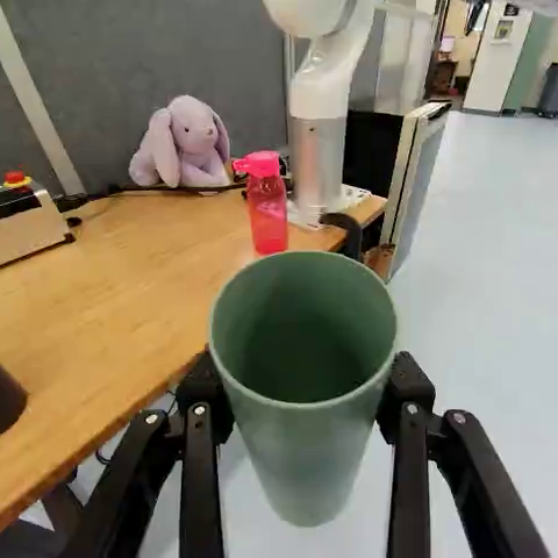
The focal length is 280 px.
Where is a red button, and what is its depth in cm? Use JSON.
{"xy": [15, 178], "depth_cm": 49.5}
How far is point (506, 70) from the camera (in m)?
5.182
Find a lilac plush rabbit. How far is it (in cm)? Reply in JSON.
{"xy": [184, 142], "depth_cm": 63.1}
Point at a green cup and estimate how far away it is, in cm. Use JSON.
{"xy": [303, 385], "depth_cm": 19.3}
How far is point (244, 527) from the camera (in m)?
0.698
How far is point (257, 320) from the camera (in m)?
0.147
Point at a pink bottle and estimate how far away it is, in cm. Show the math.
Position in the image: (265, 208)
Endpoints: (248, 207), (285, 197)
Span in the image = sqrt((285 - 248)**2 + (207 - 197)**2) = 38 px
Physical span ~ 6.4 cm
Distance from the camera = focal length * physical span / span in the image = 280 * 6.4 / 38 = 47.2 cm
